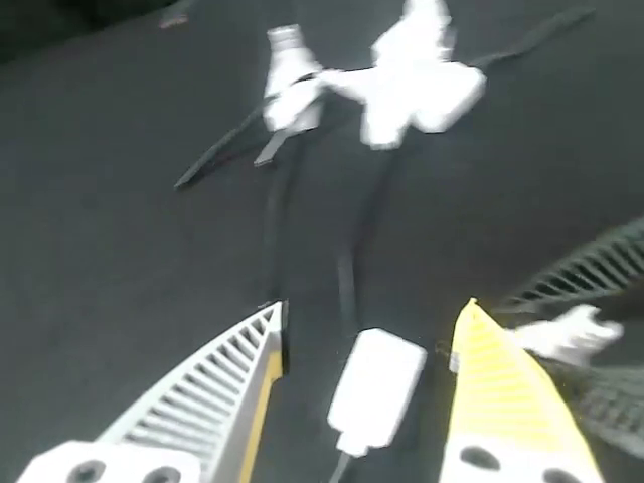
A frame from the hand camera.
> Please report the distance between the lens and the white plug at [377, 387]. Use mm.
approximately 226mm
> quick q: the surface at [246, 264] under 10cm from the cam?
no
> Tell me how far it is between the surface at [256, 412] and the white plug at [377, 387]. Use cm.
approximately 14.1cm
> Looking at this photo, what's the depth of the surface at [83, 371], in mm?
approximately 246mm
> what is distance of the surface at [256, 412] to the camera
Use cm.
approximately 9.8cm
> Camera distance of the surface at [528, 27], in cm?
approximately 33.4cm
